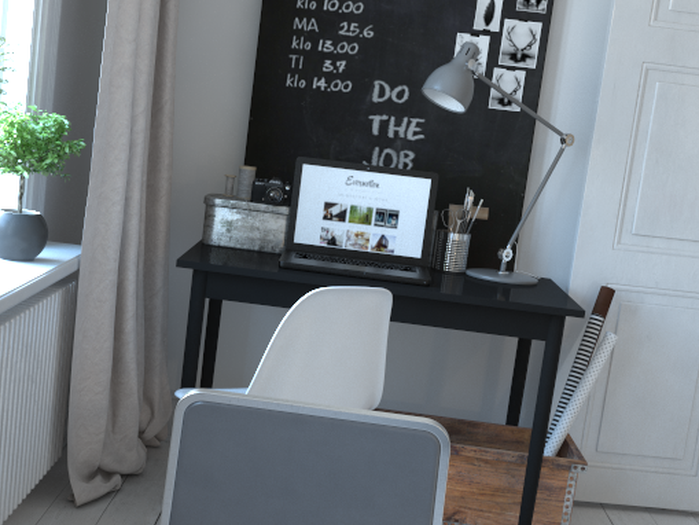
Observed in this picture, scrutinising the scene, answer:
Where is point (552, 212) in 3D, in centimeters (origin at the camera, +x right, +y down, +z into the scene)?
(69, -17, 420)

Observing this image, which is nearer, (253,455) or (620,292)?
(253,455)

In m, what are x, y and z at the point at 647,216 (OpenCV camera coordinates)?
(0.97, -0.15, 4.06)

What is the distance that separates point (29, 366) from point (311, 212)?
3.59 feet

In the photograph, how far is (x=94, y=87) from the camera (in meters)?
4.10

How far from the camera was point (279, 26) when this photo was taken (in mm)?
4075

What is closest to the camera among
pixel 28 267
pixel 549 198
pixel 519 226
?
pixel 28 267

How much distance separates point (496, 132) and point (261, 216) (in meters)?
0.86

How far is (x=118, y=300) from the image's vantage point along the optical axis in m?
3.55

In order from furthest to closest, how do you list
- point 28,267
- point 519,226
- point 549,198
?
point 549,198
point 519,226
point 28,267

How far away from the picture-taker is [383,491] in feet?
6.16

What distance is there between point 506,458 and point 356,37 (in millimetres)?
1461

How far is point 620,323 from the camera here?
4.09 meters

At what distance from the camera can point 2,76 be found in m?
3.27

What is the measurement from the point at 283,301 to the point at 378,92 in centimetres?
94

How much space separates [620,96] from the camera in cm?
398

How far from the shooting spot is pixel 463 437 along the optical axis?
3.99m

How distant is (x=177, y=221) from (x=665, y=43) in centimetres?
171

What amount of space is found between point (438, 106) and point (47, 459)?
173 cm

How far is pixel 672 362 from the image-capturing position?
13.6 ft

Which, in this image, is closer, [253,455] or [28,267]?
[253,455]

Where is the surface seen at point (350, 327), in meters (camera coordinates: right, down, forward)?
(0.00, 0.16, 2.98)
